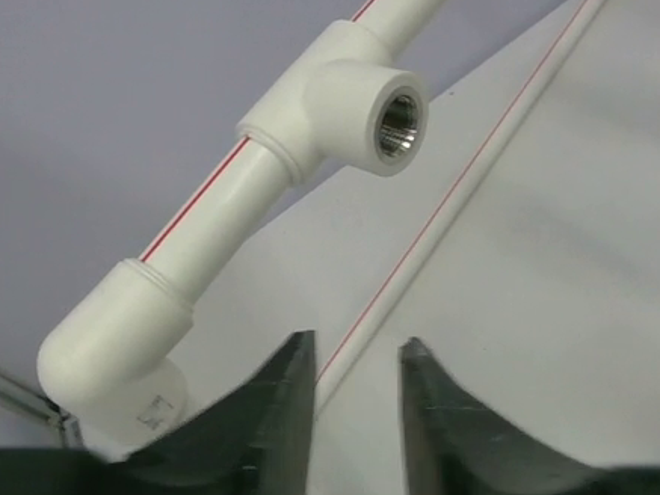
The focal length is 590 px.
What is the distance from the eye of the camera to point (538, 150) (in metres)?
0.691

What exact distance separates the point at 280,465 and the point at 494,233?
0.593 meters

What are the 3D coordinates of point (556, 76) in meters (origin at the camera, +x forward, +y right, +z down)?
(0.754, 0.291, -0.220)

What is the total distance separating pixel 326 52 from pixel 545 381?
1.326 feet

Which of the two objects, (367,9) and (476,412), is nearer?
(476,412)

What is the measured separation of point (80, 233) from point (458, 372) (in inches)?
18.24

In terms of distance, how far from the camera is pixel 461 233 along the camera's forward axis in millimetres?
663

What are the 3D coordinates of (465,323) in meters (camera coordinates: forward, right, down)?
(0.590, 0.138, 0.077)

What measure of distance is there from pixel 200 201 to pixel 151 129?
1.702 ft

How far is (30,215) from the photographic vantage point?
2.190 ft

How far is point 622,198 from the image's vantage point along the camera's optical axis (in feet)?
1.978

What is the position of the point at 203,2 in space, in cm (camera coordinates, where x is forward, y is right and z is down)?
(63.5, -13.3, -25.8)

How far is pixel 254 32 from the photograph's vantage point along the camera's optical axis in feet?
2.226

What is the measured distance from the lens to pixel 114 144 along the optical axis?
2.197 ft

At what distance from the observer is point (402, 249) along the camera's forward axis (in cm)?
68.5

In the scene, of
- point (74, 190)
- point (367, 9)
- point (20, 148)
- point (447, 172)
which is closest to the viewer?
point (367, 9)

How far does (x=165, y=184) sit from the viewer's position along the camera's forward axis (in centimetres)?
72.5

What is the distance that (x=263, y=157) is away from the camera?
208 mm

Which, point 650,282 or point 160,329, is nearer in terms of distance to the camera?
point 160,329

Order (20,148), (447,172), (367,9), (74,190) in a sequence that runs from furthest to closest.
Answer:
(447,172)
(74,190)
(20,148)
(367,9)

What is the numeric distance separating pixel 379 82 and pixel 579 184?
503mm

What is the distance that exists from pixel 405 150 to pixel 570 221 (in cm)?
45.6

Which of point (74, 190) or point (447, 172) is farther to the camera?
point (447, 172)
